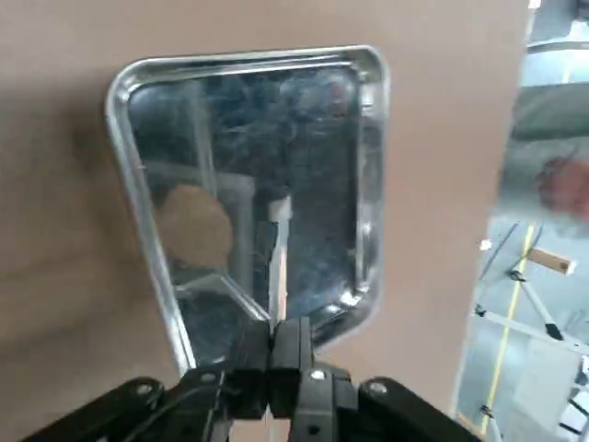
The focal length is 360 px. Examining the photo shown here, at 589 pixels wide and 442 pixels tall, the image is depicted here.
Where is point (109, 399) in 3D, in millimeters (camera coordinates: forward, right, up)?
(87, -46, -43)

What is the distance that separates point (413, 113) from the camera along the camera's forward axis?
0.339 m

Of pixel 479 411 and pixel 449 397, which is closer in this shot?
pixel 449 397

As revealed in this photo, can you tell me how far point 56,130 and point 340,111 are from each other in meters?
0.198

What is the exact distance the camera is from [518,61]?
403mm

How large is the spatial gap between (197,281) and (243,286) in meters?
0.041

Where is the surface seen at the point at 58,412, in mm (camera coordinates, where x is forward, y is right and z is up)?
(245, -166, -130)

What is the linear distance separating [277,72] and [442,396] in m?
0.591

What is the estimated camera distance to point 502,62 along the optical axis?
1.273 feet

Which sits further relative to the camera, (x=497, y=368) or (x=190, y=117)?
(x=497, y=368)

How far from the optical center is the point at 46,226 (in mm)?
205

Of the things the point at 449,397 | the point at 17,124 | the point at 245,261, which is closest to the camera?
the point at 17,124

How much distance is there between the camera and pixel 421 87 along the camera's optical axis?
333 mm

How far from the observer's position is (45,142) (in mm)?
192

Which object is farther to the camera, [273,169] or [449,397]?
[449,397]

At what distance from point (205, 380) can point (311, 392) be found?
0.030 metres

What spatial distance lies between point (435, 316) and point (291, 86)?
38.1cm

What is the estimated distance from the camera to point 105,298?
0.778 feet

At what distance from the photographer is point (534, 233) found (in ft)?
8.053

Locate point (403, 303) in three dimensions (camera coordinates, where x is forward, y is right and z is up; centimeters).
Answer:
(43.7, 13.1, -9.7)

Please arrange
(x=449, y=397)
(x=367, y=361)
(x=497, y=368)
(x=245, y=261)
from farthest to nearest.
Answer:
1. (x=497, y=368)
2. (x=449, y=397)
3. (x=367, y=361)
4. (x=245, y=261)

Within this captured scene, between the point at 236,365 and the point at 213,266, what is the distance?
172 millimetres

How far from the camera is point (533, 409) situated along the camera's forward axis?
219.0cm
